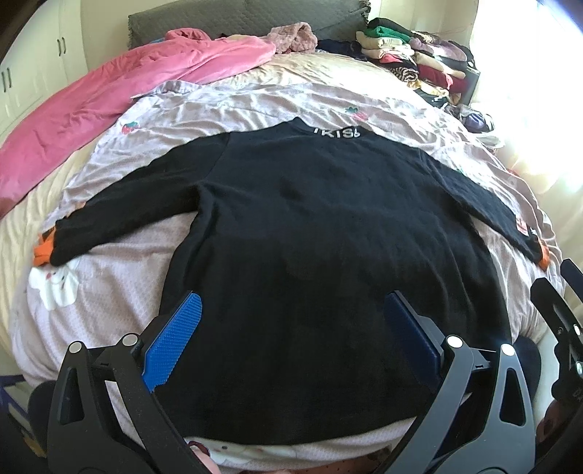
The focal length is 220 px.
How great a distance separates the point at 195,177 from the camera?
27.8cm

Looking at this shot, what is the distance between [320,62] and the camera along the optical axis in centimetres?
100.9

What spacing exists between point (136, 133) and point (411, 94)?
3.591 ft

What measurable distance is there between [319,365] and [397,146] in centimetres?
40.1

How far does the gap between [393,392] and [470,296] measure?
0.151 meters

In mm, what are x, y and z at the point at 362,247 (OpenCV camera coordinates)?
(75, 16, 229)

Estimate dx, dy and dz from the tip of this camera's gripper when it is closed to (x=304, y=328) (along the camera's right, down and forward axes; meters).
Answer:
(0.012, 0.048, 0.051)

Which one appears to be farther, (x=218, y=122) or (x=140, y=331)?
(x=218, y=122)

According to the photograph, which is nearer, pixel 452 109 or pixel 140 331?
pixel 140 331

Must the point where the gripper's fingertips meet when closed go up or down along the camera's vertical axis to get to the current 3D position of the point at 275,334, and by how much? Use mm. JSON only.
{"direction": "down", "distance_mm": 52}

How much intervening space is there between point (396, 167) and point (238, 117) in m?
0.317

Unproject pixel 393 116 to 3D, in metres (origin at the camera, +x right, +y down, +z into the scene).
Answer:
(0.252, -0.285, 0.458)

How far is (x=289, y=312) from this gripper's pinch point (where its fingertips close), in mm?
67

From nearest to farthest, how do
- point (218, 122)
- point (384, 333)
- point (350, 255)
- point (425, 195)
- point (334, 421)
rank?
point (334, 421), point (384, 333), point (350, 255), point (425, 195), point (218, 122)

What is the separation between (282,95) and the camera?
459 millimetres

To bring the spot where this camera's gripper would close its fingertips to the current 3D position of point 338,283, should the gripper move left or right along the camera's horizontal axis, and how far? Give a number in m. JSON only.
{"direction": "right", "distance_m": 0.044}

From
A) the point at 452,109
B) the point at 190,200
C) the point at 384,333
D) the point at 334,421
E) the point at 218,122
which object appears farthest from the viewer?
the point at 452,109

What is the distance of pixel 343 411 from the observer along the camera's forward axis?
0.148 m

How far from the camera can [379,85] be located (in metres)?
0.801

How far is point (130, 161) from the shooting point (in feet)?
1.048

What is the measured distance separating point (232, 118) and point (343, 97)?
0.345 m

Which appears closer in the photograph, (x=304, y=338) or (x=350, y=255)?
(x=304, y=338)

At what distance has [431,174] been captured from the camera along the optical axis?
13.43 inches

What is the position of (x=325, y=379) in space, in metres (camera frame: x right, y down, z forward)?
(0.030, 0.126, 0.161)

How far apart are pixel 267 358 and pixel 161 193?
0.237 m

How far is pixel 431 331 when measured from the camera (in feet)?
0.228

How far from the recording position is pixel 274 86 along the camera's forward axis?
0.537 meters
